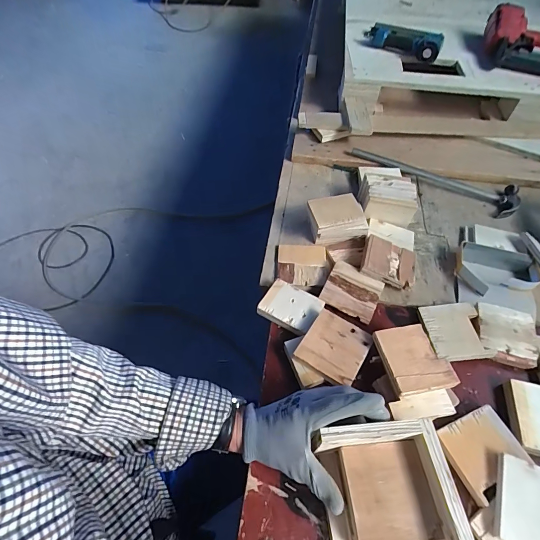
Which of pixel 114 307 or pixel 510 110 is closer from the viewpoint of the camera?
pixel 510 110

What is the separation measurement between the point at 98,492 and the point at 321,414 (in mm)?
255

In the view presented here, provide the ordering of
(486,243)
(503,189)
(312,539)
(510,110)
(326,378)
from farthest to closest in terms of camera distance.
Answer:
(510,110) > (503,189) > (486,243) > (326,378) > (312,539)

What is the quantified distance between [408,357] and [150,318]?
1042 mm

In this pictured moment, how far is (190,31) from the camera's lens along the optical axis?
1.669 m

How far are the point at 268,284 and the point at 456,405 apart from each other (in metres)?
0.325

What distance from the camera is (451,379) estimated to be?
17.05 inches

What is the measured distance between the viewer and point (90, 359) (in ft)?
1.159

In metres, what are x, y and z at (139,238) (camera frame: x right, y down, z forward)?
(-0.552, -0.131, 1.405)

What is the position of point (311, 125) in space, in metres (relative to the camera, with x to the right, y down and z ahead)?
(0.094, -0.333, 0.766)

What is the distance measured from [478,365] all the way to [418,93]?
68.2cm

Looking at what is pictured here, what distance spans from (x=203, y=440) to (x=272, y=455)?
0.079m

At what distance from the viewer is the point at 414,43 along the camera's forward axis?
82.1 cm

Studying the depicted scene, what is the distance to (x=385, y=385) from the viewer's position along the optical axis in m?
0.462

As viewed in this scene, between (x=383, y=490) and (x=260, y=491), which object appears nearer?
(x=383, y=490)

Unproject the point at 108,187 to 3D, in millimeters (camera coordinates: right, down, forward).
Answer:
(-766, -391, 1578)

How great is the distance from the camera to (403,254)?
593 mm

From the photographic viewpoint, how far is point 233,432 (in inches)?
15.31

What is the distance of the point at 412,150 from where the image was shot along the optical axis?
30.49 inches

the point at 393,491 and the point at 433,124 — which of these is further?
the point at 433,124

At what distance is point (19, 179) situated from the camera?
5.375ft

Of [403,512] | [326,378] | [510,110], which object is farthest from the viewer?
[510,110]

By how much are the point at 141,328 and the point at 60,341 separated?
0.991 metres
